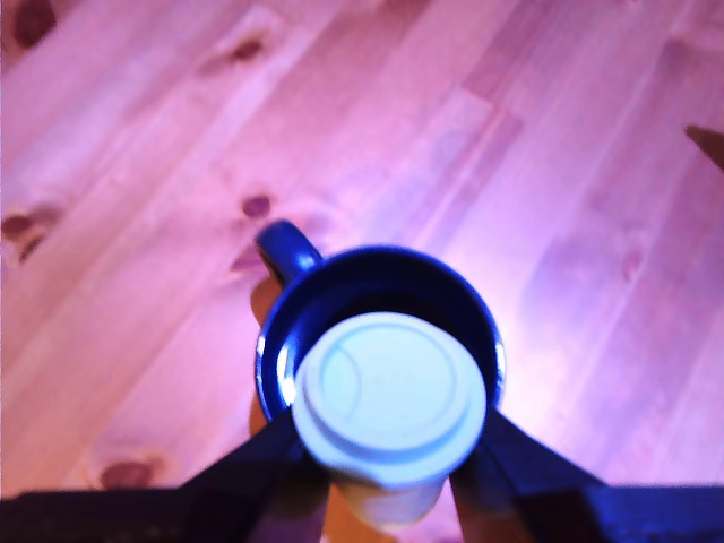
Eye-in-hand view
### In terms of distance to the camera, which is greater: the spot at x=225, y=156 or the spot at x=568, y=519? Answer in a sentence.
The spot at x=225, y=156, it's more distant.

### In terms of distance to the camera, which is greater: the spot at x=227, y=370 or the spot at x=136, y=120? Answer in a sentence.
The spot at x=136, y=120, it's more distant.

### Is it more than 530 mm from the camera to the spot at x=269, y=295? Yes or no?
No.

